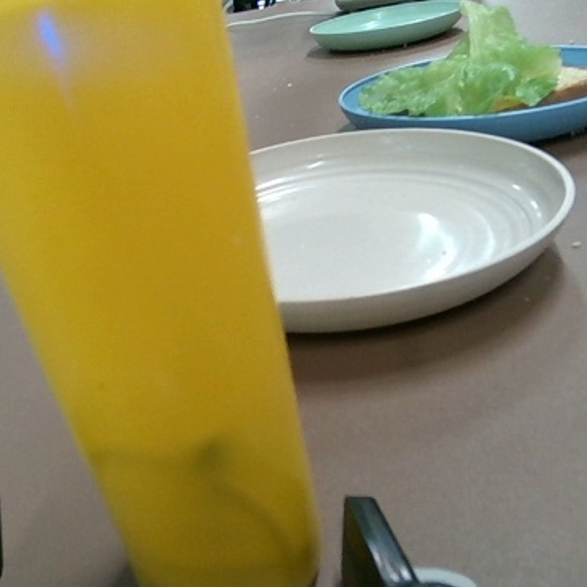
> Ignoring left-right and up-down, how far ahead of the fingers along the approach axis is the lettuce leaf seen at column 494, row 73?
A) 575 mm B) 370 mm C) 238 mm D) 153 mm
C
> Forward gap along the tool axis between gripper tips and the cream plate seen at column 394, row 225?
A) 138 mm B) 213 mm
A
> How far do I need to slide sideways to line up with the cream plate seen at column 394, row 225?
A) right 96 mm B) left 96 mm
A
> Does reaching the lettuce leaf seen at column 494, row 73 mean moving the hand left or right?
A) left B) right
B
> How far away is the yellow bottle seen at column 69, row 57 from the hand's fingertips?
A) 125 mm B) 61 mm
A
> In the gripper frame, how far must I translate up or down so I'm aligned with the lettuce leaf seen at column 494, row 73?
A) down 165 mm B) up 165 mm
B
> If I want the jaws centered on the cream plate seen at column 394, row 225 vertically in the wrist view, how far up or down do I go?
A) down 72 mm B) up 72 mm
B
